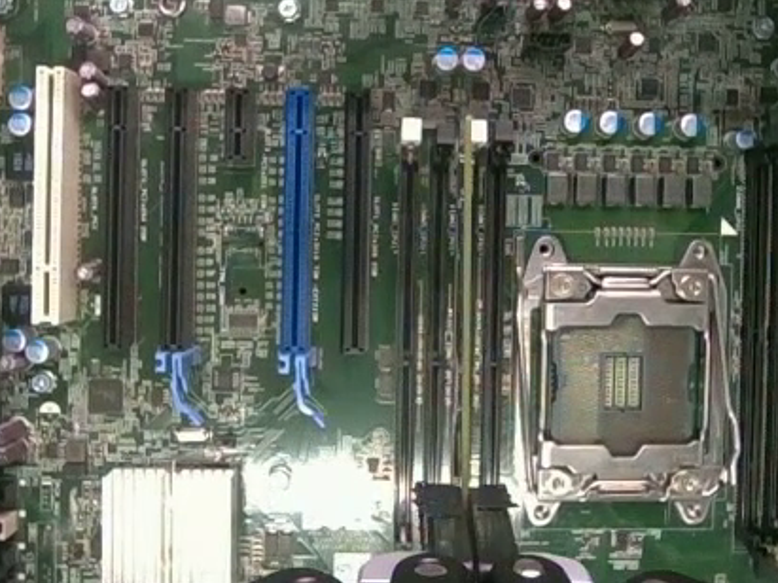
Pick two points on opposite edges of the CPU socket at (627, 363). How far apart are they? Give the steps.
Actual size ≈ 8.2 cm
Endpoints: (626, 268), (629, 499)
Size in pixels = √((629 − 626)² + (499 − 268)²) = 231 px
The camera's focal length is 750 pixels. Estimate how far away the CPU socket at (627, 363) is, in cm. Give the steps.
Depth = focal length × actual size / size in pixels = 750 × 8.2 / 231 = 26.6 cm
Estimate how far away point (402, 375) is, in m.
0.263
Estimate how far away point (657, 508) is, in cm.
27.0
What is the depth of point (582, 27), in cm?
26.8
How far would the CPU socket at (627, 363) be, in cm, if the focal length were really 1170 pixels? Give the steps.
Depth = focal length × actual size / size in pixels = 1170 × 8.2 / 231 = 41.5 cm
